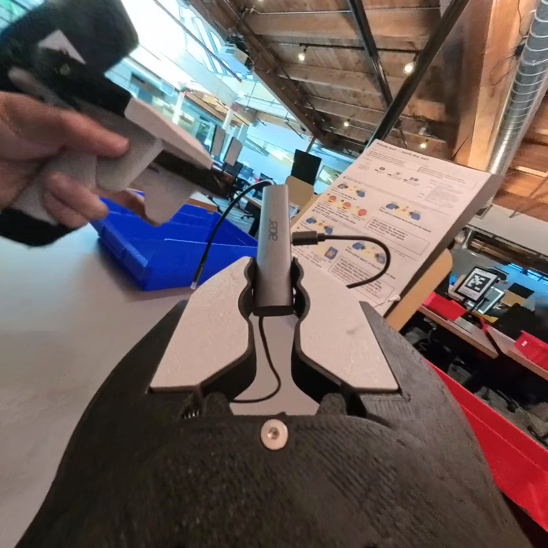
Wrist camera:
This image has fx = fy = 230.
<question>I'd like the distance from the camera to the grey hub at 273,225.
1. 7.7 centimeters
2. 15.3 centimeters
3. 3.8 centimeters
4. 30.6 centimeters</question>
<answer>2.</answer>
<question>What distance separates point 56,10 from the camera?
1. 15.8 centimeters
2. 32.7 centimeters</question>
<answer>1.</answer>
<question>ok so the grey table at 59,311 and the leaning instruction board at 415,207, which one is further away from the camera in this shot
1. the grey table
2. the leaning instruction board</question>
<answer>2.</answer>
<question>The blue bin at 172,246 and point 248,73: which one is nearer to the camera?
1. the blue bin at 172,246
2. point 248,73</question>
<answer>1.</answer>
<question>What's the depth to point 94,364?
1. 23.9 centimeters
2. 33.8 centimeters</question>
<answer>1.</answer>
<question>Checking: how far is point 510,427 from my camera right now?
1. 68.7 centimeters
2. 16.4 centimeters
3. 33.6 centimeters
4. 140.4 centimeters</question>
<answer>3.</answer>
